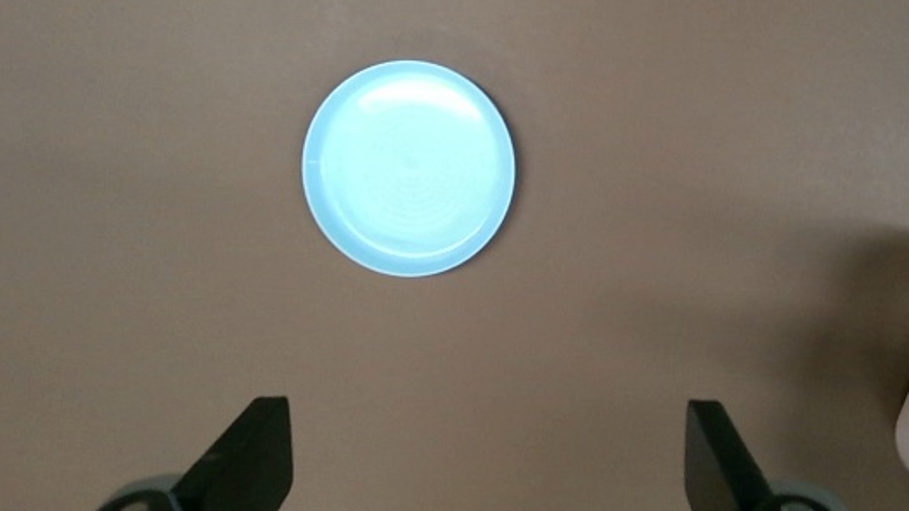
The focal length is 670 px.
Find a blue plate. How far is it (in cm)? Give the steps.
Pixel: (407, 158)
Edges: (409, 61), (409, 276)
Apparent span = 276 − 61 = 215 px
Real span ≈ 18.6 cm
Distance from the camera = focal length × real span ÷ apparent span = 670 × 18.6 ÷ 215 = 58.0 cm
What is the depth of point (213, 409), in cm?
62.2
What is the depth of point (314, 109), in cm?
59.5
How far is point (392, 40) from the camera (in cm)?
58.4
